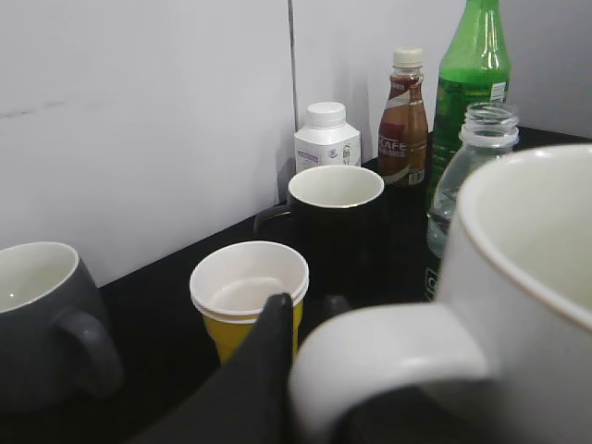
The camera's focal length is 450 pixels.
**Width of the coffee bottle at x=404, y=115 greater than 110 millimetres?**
no

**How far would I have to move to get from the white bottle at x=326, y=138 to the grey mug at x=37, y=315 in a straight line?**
264 millimetres

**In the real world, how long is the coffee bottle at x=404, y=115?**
138 millimetres

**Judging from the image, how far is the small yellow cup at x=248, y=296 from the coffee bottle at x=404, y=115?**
286 millimetres

